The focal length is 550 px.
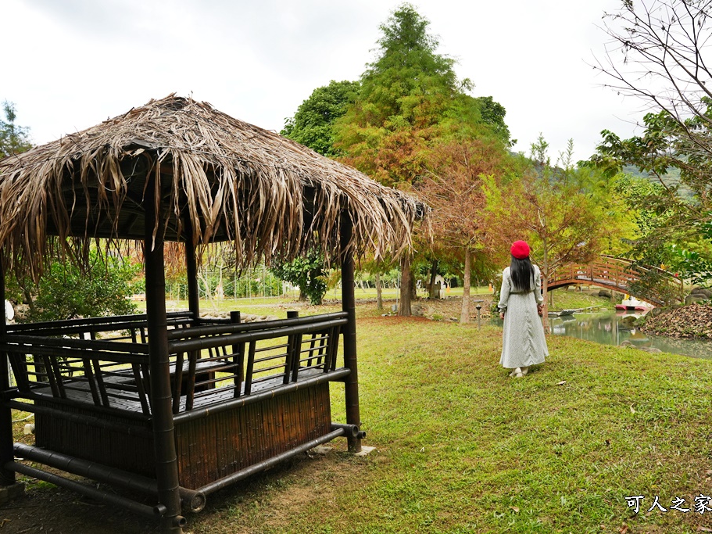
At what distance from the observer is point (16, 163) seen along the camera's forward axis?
3.73 meters

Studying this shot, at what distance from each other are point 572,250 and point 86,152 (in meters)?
8.80

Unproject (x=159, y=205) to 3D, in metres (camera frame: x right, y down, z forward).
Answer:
(-1.07, -0.34, 3.01)

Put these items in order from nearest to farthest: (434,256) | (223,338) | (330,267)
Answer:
(223,338), (330,267), (434,256)

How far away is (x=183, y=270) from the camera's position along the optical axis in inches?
339

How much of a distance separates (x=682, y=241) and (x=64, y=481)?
12.6m

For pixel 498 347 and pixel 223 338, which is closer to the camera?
pixel 223 338

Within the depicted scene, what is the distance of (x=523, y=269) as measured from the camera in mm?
6695

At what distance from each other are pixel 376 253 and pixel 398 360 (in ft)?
15.8

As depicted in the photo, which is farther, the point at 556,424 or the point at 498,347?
the point at 498,347

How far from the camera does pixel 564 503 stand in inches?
140

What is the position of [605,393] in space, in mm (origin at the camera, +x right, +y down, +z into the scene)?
(2553, 1296, 5567)

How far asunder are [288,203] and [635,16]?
10.1 ft

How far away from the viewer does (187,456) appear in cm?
342

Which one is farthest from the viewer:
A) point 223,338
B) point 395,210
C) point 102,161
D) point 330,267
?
point 330,267

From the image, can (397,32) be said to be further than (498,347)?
Yes

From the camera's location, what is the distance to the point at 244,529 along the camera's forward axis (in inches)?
135

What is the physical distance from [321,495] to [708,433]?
120 inches

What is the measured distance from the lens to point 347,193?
413cm

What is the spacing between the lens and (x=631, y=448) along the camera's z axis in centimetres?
421

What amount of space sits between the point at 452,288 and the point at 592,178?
25.0 m

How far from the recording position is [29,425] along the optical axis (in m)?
5.73

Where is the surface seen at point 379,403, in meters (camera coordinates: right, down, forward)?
(0.28, 1.62, 6.52)
